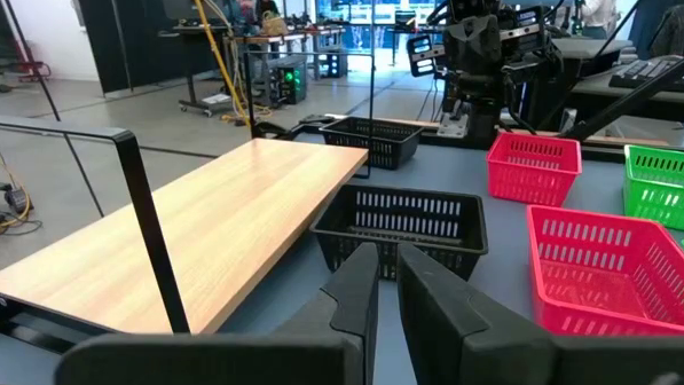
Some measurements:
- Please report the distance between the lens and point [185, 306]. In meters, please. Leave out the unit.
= 0.261
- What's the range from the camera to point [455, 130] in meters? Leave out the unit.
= 0.745
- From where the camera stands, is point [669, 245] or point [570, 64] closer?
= point [669, 245]
